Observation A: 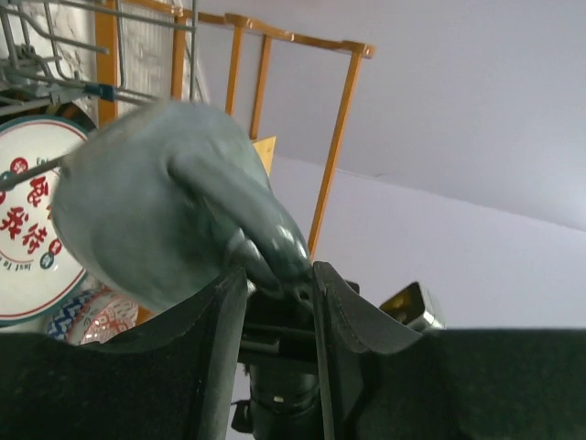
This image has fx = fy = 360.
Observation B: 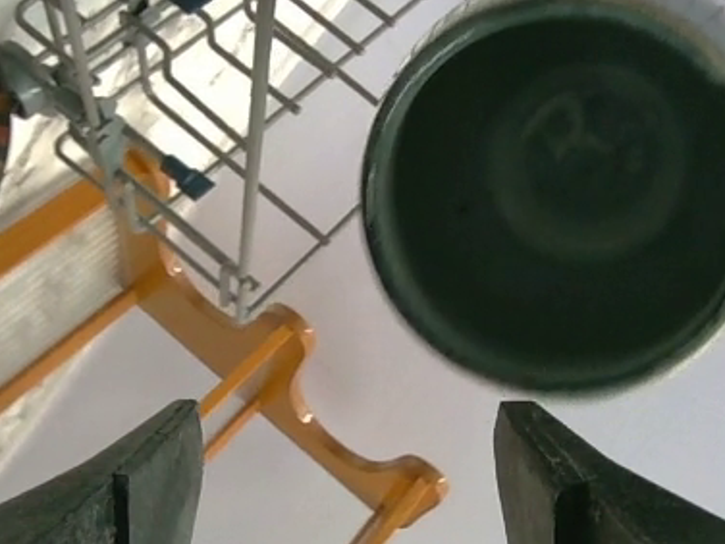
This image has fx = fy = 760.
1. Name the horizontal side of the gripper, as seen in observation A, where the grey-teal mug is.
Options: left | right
left
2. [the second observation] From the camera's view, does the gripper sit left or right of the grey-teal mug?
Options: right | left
left
